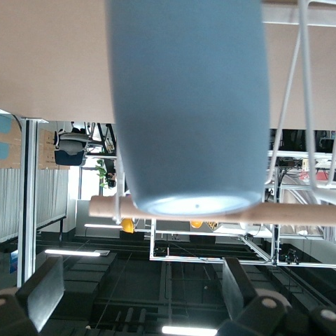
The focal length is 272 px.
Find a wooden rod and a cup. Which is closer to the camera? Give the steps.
Wooden rod: pixel (312, 212), depth ≈ 16.4 cm
Cup: pixel (187, 105), depth ≈ 8.4 cm
Depths: 8.4 < 16.4
Closer to the camera: cup
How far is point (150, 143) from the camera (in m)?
0.09
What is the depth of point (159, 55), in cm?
8.4
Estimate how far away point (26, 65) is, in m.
0.40
